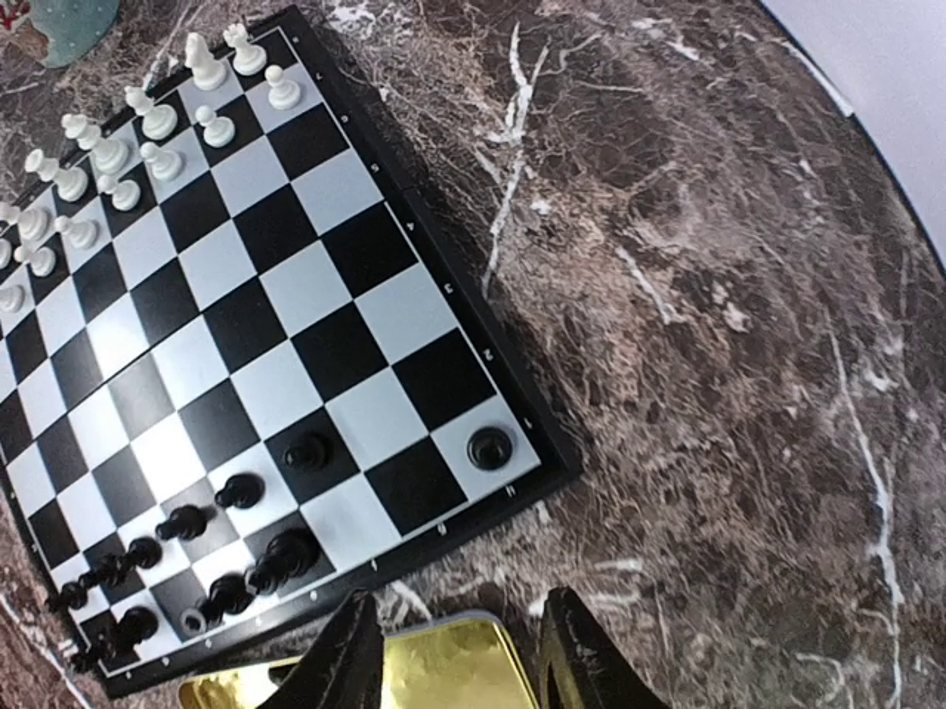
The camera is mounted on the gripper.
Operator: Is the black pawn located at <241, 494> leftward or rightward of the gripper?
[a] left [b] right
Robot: [a] left
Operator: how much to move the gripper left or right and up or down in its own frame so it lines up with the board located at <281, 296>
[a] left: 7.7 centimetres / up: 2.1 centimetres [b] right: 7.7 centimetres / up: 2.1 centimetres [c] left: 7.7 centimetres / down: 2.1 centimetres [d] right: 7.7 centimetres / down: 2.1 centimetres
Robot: [a] left: 7.7 centimetres / up: 2.1 centimetres
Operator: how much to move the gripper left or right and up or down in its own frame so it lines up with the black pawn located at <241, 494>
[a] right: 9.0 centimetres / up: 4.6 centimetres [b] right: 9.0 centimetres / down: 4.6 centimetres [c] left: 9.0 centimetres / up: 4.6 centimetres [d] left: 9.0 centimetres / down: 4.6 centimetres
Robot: [d] left: 9.0 centimetres / down: 4.6 centimetres
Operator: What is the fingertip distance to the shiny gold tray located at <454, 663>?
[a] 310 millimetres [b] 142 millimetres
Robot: [b] 142 millimetres
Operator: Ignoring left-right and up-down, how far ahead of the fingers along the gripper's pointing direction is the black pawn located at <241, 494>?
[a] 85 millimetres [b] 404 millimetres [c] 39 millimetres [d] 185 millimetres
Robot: [a] 85 millimetres
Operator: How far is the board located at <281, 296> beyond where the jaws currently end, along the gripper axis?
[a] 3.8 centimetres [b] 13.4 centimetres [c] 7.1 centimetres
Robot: [b] 13.4 centimetres
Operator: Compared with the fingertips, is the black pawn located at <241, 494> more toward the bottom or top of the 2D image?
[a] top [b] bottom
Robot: [a] top
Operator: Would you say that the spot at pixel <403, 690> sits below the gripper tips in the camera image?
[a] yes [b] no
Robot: [a] yes
